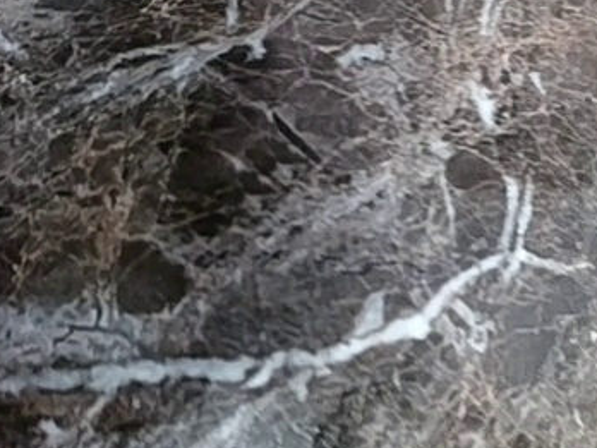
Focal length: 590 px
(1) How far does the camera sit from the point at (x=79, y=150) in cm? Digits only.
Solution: 11.7
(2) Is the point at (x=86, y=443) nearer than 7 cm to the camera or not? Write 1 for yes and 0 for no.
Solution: 0
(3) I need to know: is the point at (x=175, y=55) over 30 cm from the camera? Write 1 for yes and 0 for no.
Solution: 0
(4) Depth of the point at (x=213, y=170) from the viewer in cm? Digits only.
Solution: 13.1
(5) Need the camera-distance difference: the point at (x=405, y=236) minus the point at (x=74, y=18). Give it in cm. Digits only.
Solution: 4.1
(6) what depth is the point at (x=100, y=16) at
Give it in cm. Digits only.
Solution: 11.9
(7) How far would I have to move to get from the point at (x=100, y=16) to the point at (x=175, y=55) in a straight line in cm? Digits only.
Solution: 1.9
